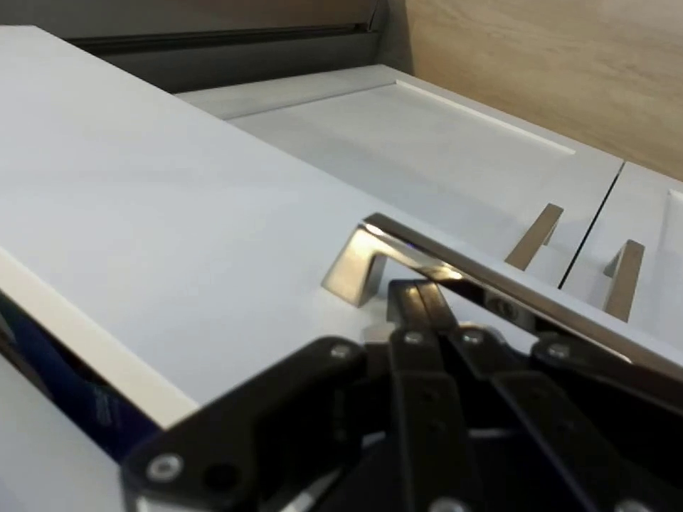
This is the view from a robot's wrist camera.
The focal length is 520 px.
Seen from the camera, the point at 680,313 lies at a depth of 43.8 centimetres.
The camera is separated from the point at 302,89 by 62.8 centimetres.
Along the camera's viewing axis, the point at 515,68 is 86.5 centimetres out.
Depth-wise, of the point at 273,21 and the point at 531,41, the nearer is the point at 273,21.
